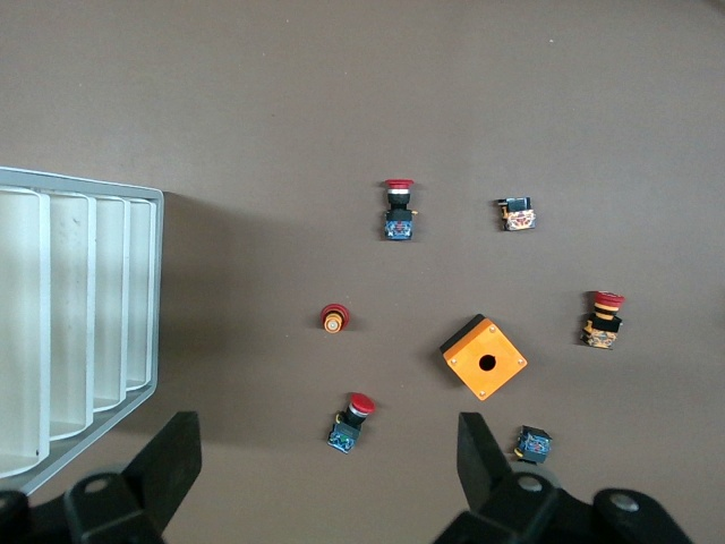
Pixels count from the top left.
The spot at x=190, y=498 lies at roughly 0.645 m from the camera.
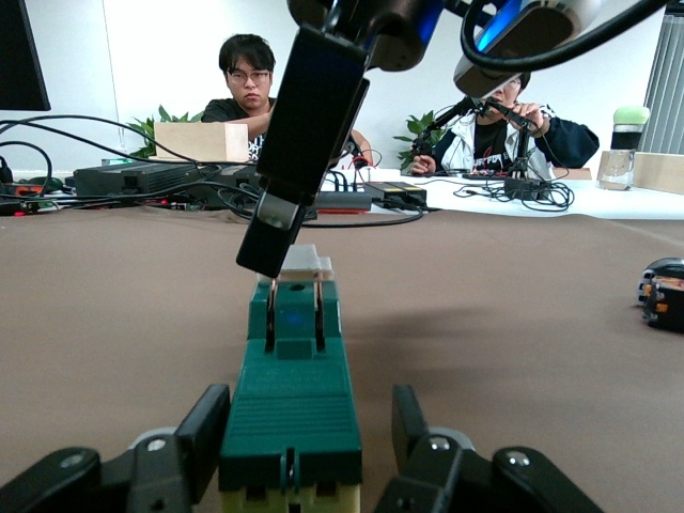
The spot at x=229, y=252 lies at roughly 0.423 m from the camera.
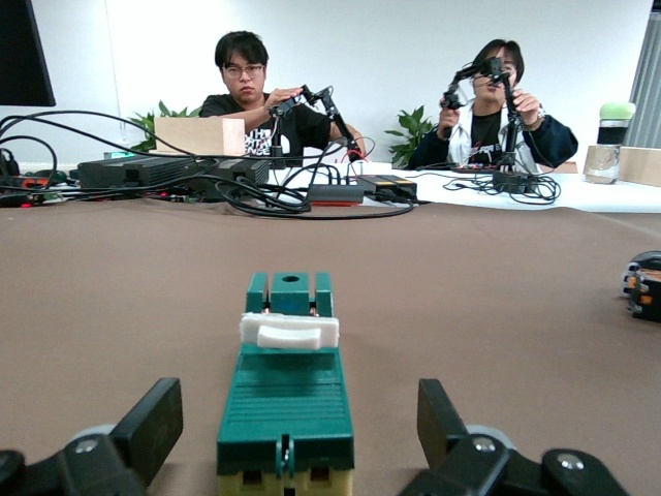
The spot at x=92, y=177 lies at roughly 0.671 m from the camera.
